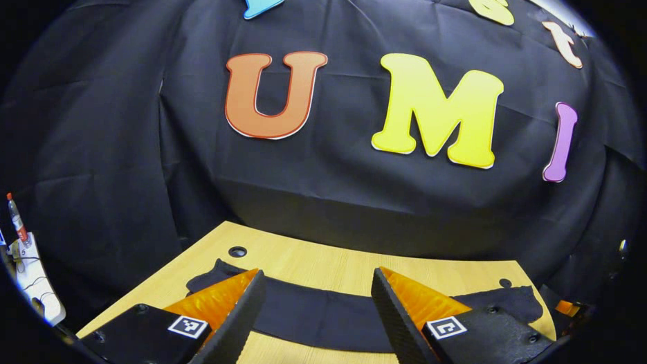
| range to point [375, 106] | 51.3cm |
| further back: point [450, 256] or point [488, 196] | point [450, 256] |
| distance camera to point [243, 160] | 62.2cm |
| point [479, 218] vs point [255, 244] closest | point [479, 218] |
